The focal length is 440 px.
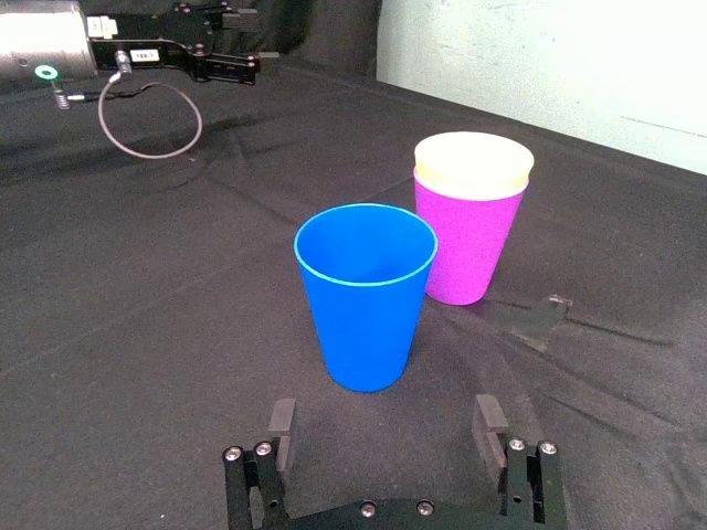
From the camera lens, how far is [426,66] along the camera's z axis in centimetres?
93.9

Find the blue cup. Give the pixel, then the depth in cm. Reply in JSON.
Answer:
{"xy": [365, 299], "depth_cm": 17.4}

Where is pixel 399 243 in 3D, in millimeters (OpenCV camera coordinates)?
(21, -15, 222)

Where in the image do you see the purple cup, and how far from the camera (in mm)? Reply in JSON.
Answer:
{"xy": [468, 248], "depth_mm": 243}

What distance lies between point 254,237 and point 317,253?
0.143m

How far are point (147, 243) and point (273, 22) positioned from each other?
679 mm

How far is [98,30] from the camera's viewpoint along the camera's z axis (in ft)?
1.136

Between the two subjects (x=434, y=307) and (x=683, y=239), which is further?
(x=683, y=239)

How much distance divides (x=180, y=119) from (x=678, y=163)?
72.5 cm

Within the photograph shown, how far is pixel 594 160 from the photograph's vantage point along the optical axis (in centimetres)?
44.8

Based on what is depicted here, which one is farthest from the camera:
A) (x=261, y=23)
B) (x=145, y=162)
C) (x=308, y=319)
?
(x=261, y=23)

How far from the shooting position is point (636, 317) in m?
0.270

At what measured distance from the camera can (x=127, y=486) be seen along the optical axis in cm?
19.1

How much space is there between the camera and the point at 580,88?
2.359 feet

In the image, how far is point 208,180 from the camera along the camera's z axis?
1.386ft

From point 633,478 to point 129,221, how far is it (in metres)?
0.383

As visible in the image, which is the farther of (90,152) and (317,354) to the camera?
(90,152)

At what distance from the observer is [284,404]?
0.169 m

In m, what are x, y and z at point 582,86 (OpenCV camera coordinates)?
(0.372, -0.308, 0.714)
